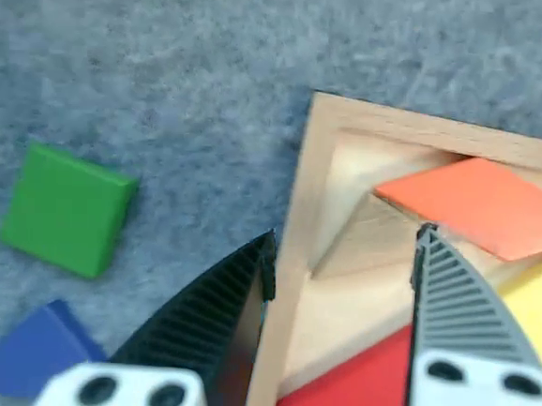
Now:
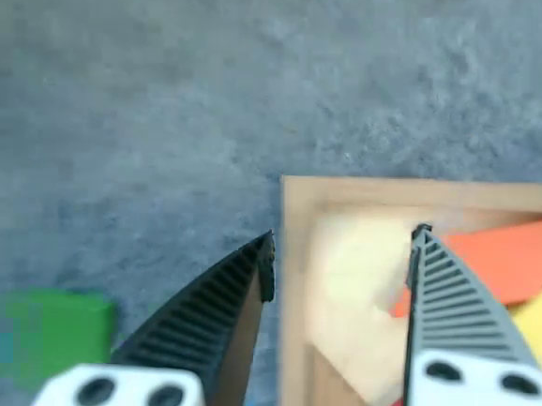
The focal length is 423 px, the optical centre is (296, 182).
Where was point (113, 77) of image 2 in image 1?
out of view
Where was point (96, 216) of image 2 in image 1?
[131, 77]
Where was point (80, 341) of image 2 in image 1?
[90, 215]
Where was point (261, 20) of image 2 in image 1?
out of view
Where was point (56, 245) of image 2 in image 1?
[76, 99]
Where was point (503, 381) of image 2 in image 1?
on the gripper
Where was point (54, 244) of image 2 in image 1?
[74, 98]
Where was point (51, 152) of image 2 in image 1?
out of view
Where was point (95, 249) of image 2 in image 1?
[123, 116]
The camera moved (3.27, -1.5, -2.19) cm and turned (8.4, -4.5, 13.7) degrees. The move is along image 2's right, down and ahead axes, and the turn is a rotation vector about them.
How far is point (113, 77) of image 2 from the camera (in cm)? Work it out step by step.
In image 1: out of view, so can't triangulate
Depth by eye ≈ 17.3 cm
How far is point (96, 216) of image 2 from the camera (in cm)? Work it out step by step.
In image 1: (131, 77)
Lens distortion: small
Corrected for the turn = (131, 77) rotated by (-8.4, 4.5, -13.7) degrees = (159, 178)
Disparity in x = 159 - 96 = 63 px
Pixels from centre = 159 - 296 = -137 px
Depth = (focal length * move right - pixels from centre * move ahead) / disparity = (423 * 3.27 - (-137) * (-2.19)) / 63 = (1383.21 - 300.03) / 63 = 1083.18 / 63 = 17.2 cm
